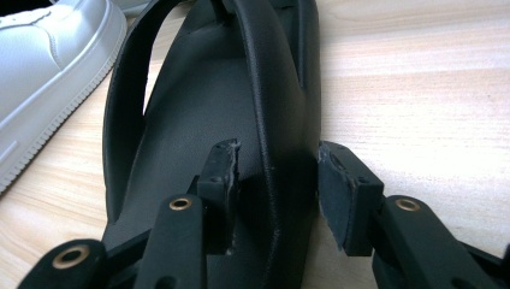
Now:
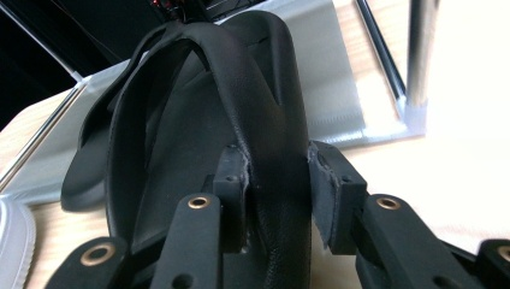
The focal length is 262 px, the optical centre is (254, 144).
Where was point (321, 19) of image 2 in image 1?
out of view
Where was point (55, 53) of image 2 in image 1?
out of view
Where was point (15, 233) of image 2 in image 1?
[114, 18]
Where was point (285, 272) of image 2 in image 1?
on the gripper
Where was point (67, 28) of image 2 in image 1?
out of view
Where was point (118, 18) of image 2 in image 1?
out of view
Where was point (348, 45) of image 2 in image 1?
out of view
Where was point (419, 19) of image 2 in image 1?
out of view
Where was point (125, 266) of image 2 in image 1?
on the gripper
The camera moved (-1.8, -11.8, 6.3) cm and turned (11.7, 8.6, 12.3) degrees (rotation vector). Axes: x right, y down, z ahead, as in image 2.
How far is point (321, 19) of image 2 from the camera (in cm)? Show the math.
Match in image 1: out of view, so can't triangulate
Depth ≈ 28.2 cm
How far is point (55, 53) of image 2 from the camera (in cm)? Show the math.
Match in image 1: out of view, so can't triangulate
Depth ≈ 44.3 cm
